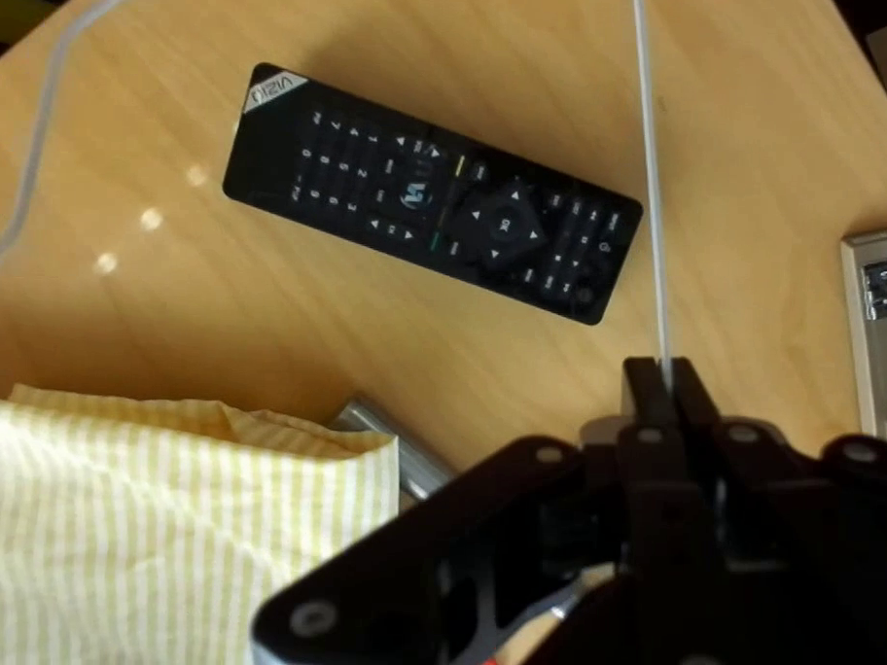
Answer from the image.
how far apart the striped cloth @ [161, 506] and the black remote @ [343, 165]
Roughly 16.8 centimetres

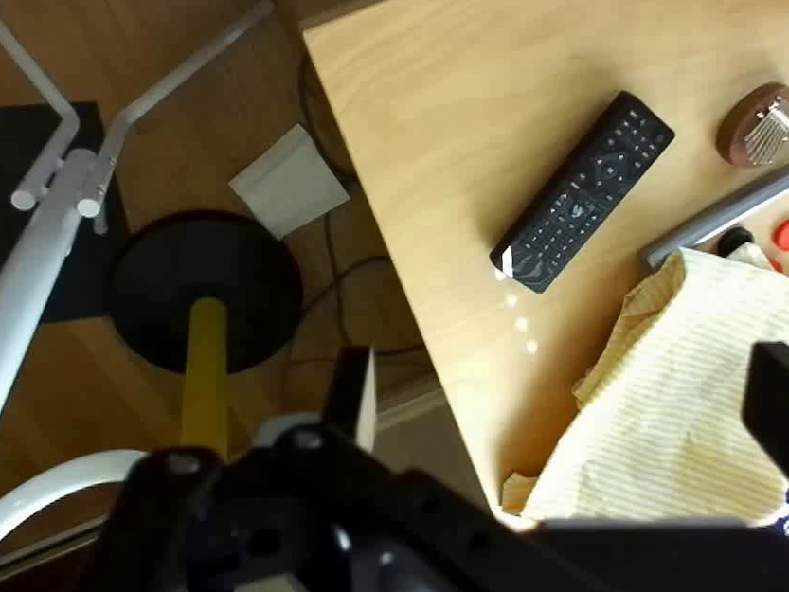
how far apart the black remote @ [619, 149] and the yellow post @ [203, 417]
Roughly 79.3 centimetres

